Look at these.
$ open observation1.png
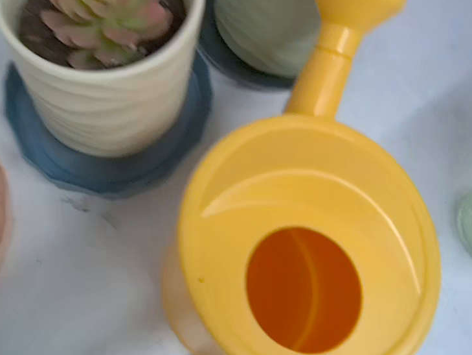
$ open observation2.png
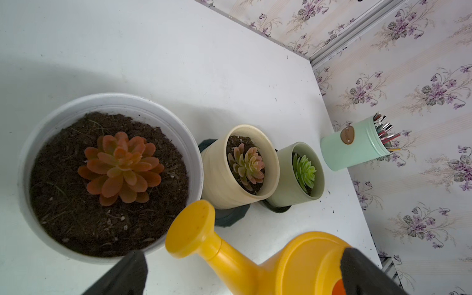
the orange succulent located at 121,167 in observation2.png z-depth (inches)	7.0
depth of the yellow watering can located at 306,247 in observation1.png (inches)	6.7
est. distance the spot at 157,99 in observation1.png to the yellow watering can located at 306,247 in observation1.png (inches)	4.2
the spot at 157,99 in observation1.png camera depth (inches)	8.8
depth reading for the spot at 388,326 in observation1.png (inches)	6.3
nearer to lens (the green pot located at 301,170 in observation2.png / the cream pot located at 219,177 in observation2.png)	cream pot
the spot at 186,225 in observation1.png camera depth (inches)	5.9
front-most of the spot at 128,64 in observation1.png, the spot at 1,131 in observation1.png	spot at 128,64 in observation1.png
